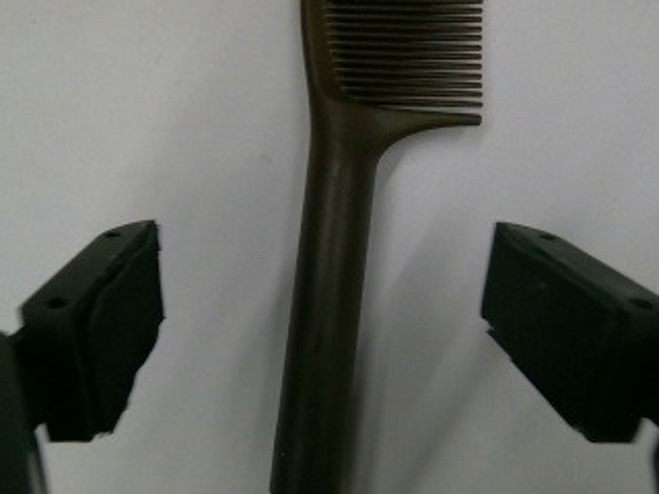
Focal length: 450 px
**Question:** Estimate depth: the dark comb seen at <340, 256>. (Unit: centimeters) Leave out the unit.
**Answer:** 12

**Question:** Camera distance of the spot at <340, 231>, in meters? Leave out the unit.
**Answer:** 0.12

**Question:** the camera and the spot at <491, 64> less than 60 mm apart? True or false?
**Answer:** False.

